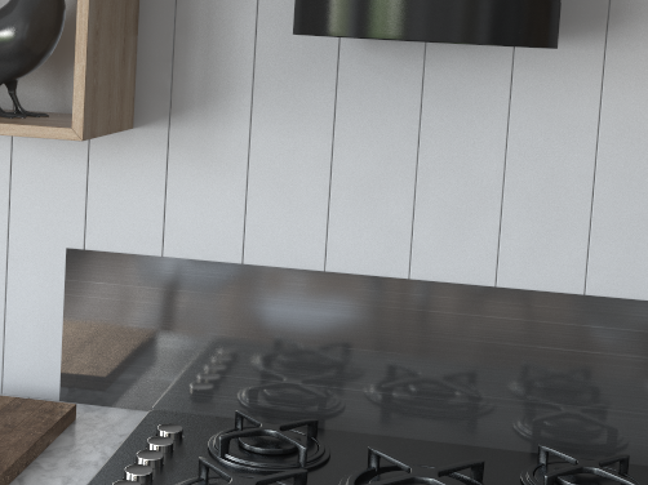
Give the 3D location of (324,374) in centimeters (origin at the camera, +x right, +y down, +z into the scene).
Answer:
(0, 24, 213)

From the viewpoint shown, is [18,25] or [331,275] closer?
[18,25]

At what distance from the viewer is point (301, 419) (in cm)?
215

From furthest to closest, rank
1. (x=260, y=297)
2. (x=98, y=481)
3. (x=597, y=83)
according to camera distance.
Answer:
(x=260, y=297), (x=597, y=83), (x=98, y=481)

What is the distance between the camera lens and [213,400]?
216 centimetres

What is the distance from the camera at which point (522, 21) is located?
1638 mm

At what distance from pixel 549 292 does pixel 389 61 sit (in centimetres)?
50

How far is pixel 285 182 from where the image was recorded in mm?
2082

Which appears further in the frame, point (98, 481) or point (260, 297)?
point (260, 297)

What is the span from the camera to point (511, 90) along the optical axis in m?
2.01

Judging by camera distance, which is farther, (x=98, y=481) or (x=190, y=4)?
(x=190, y=4)

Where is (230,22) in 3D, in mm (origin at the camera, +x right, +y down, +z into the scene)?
(-171, -400, 2044)

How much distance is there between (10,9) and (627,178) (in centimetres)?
110

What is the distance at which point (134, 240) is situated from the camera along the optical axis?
2.13m

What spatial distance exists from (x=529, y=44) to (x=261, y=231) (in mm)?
663

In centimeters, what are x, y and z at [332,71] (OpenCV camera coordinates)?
(1, -31, 204)

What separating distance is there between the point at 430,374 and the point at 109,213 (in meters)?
0.66

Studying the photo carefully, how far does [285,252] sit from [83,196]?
0.40 metres

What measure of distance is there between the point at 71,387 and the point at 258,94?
26.4 inches

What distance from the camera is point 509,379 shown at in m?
2.09

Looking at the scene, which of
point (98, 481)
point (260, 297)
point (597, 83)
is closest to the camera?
point (98, 481)

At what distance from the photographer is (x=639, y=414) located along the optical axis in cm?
208

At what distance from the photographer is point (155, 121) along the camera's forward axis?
6.86 ft
